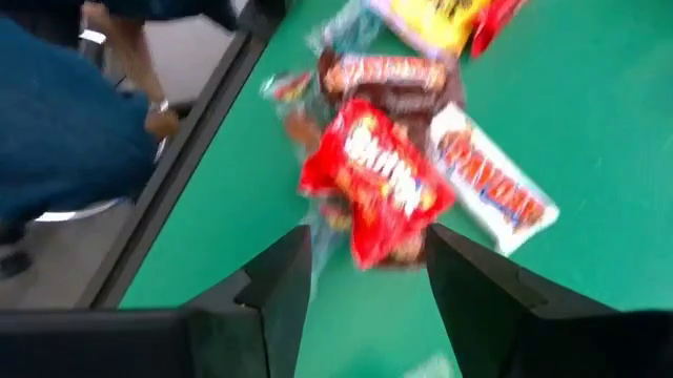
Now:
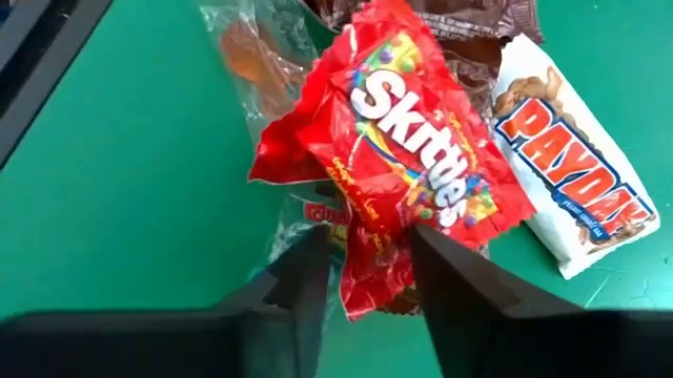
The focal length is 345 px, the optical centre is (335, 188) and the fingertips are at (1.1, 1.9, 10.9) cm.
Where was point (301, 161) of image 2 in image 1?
[322, 178]
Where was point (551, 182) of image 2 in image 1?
[477, 190]
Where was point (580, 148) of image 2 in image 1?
[490, 168]
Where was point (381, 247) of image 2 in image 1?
[369, 223]
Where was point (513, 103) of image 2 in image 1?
[448, 144]
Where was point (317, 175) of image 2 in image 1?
[333, 187]
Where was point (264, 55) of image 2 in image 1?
[309, 126]
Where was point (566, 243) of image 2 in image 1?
[494, 229]
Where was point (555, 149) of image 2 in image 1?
[475, 170]
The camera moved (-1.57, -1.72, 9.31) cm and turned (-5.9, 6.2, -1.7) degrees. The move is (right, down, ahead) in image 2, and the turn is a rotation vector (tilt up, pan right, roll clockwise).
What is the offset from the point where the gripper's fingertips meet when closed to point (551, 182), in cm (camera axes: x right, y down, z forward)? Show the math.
Match in image 1: (477, 190)
Lens distortion: small
With the camera's turn undone = (477, 190) rotated by (5.9, -6.2, 1.7) degrees = (436, 158)
Shift in x = 436 - 551 = -115 px
Pixels from centre = 436 - 335 = 101 px
Depth = (focal length · move right - pixels from centre · move ahead) / shift = (345 · (-1.57) - 101 · 9.31) / (-115) = (-541.65 - 940.31) / (-115) = -1481.96 / (-115) = 12.9 cm
Right of the camera = (x - centre x) · depth / focal length = (551 - 335) · 12.9 / 345 = 8.1 cm
Down from the camera = (y - centre y) · depth / focal length = (182 - 188) · 12.9 / 345 = -0.2 cm
From the fingertips = (right, down, depth) - fingertips = (8.1, -0.2, 12.9) - (1.1, 1.9, 10.9) = (7.0, -2.1, 2.0) cm
Between the fingers? no
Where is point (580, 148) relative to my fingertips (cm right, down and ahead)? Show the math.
Match in image 1: (490, 168)
Lens distortion: small
With the camera's turn undone = (490, 168) rotated by (5.9, -6.2, 1.7) degrees = (449, 138)
Shift in x = 449 - 580 = -131 px
Pixels from centre = 449 - 335 = 114 px
Depth = (focal length · move right - pixels from centre · move ahead) / shift = (345 · (-1.57) - 114 · 9.31) / (-131) = (-541.65 - 1061.34) / (-131) = -1602.99 / (-131) = 12.2 cm
Right of the camera = (x - centre x) · depth / focal length = (580 - 335) · 12.2 / 345 = 8.7 cm
Down from the camera = (y - centre y) · depth / focal length = (148 - 188) · 12.2 / 345 = -1.4 cm
From the fingertips = (right, down, depth) - fingertips = (8.7, -1.4, 12.2) - (1.1, 1.9, 10.9) = (7.6, -3.3, 1.3) cm
Between the fingers? no
